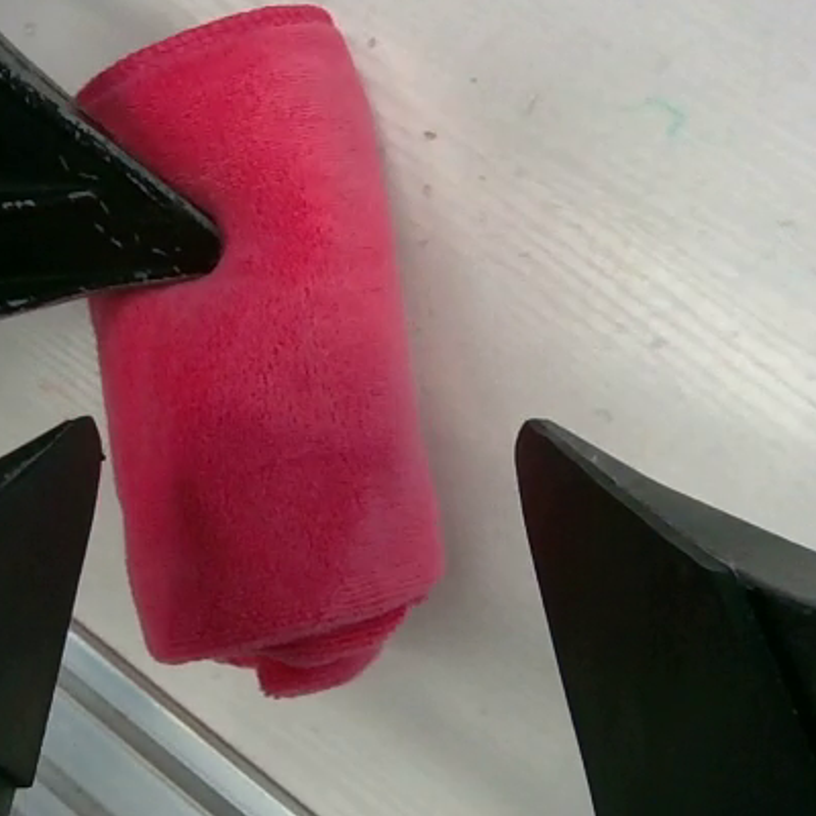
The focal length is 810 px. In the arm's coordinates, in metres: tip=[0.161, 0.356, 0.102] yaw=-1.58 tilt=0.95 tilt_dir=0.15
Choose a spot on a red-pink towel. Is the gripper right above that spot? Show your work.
Red-pink towel: at (260, 392)
Where the gripper would land: (339, 430)
Error right in the picture ≈ -0.018 m
Error up in the picture ≈ 0.009 m
Picture right, in the arm's axes = (cos(yaw), sin(yaw)) = (cos(-1.58), sin(-1.58)) = (-0.009, -1.000)
Picture up, in the arm's axes = (-sin(yaw), cos(yaw)) = (1.000, -0.009)
Move = error right × picture right + error up × picture up = -0.018 × (-0.009, -1.000) + 0.009 × (1.000, -0.009) = (0.009, 0.018) m
Goal = tip + move = (0.161, 0.356) + (0.009, 0.018) = (0.170, 0.374) m
Length of the move = √(0.009² + 0.018²) = 0.02012 m
Lined up (within 0.02 m)? 0.02012 ≥ 0.02, so no
